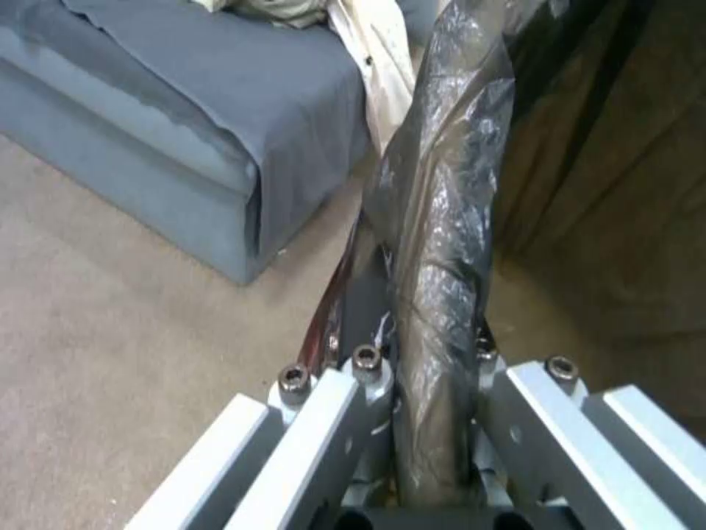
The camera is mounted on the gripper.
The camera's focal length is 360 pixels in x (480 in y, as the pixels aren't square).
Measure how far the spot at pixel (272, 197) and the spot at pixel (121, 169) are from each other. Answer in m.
0.350
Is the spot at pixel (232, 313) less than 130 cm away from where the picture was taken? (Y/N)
Y
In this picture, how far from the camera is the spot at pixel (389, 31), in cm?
82.5
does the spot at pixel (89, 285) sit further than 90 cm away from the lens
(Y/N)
N
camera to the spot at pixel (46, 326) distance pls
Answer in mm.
567
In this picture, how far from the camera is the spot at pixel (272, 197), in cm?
55.7
